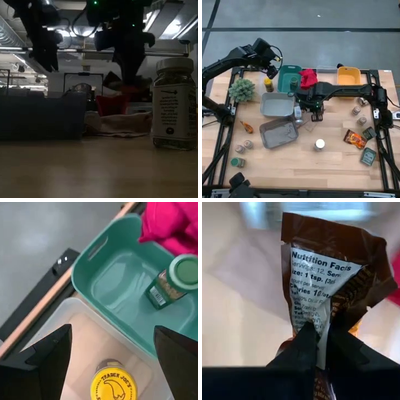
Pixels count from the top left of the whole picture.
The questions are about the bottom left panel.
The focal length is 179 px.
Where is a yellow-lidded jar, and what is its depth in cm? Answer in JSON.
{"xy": [111, 383], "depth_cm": 18.4}
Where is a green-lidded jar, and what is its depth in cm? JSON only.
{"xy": [179, 282], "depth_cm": 20.2}
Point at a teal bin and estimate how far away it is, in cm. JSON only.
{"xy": [102, 273], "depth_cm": 32.1}
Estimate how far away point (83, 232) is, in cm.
128.3
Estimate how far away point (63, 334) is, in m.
0.09
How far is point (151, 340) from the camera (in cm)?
29.4
